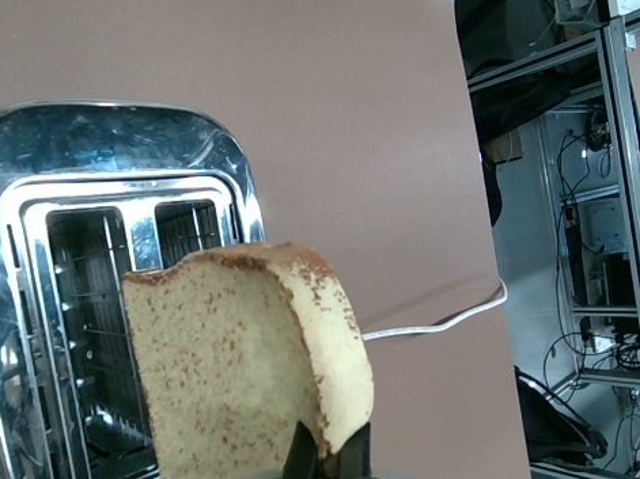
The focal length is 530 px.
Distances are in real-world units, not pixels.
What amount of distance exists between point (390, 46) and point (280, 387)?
59.3 cm

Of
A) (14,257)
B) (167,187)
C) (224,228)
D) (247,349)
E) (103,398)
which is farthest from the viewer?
(103,398)

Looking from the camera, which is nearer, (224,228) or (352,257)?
(224,228)

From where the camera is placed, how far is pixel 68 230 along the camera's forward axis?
0.29 meters

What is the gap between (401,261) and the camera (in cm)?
64.4

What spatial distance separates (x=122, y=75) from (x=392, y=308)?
37.4 centimetres

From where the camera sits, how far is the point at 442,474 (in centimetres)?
65.2

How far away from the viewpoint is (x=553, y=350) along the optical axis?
2.06 m

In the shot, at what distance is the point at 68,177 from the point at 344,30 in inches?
17.48

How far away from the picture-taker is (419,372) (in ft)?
2.11

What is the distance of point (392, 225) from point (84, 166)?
0.42m

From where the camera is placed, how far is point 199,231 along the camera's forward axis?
331mm

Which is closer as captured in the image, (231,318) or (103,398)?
(231,318)

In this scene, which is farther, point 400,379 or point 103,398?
point 400,379

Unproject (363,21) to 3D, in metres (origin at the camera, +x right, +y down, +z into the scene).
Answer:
(0.054, -0.265, 0.642)

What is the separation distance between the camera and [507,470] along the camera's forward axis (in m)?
0.73

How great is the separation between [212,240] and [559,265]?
2.11 metres

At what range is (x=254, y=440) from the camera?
0.17 meters

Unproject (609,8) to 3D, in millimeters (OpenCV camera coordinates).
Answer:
(653, -523, 1141)

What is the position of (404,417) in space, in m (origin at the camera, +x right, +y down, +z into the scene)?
(0.102, 0.216, 0.623)

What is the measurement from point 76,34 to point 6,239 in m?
0.27

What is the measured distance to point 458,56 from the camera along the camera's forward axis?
74.6 cm

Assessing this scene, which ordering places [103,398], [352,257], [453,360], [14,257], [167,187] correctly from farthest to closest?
[453,360]
[352,257]
[103,398]
[167,187]
[14,257]
